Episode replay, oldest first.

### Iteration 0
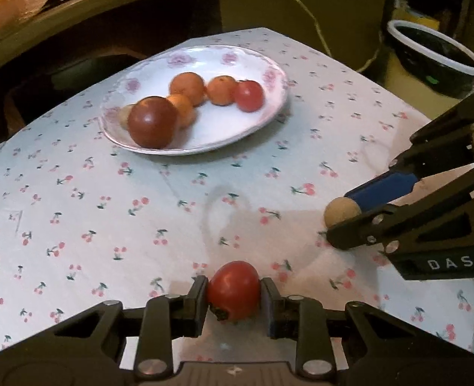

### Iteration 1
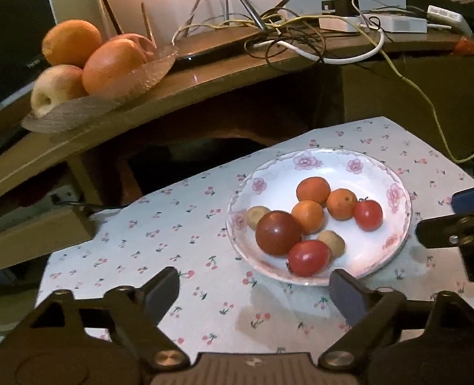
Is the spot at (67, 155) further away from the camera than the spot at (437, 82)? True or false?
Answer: False
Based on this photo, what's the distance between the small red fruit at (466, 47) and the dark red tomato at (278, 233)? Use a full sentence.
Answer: Between the small red fruit at (466, 47) and the dark red tomato at (278, 233), the distance is 507 mm.
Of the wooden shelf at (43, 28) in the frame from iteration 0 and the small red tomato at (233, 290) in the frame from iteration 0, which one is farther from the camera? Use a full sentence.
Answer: For the small red tomato at (233, 290) in the frame from iteration 0 versus the wooden shelf at (43, 28) in the frame from iteration 0, the deeper object is the wooden shelf.
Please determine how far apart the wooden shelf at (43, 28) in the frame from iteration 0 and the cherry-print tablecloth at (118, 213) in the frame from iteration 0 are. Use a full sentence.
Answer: The distance of the wooden shelf at (43, 28) in the frame from iteration 0 from the cherry-print tablecloth at (118, 213) in the frame from iteration 0 is about 250 mm.
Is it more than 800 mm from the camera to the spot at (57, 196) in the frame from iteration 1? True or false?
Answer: False
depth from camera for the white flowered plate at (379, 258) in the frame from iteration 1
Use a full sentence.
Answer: Looking through the camera, the white flowered plate at (379, 258) in the frame from iteration 1 is about 212 mm away.
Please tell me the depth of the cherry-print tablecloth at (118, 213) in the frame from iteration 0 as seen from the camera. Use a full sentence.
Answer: From where the picture was taken, the cherry-print tablecloth at (118, 213) in the frame from iteration 0 is about 204 mm away.
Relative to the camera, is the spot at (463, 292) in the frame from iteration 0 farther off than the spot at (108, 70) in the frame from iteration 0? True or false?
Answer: False
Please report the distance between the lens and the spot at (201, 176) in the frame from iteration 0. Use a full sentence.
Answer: The range from the camera to the spot at (201, 176) in the frame from iteration 0 is 218 mm.
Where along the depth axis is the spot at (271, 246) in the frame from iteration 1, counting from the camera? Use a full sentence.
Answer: The distance between the lens and the spot at (271, 246) in the frame from iteration 1 is 241 mm.
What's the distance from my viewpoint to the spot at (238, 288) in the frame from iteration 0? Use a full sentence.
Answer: Measured from the camera, the spot at (238, 288) in the frame from iteration 0 is 131 mm away.
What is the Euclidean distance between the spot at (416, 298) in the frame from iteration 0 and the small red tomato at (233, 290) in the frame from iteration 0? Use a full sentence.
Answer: A straight line from the spot at (416, 298) in the frame from iteration 0 to the small red tomato at (233, 290) in the frame from iteration 0 would be 123 mm long.
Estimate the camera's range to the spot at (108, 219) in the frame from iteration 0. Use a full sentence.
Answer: The camera's distance to the spot at (108, 219) in the frame from iteration 0 comes out to 201 mm.
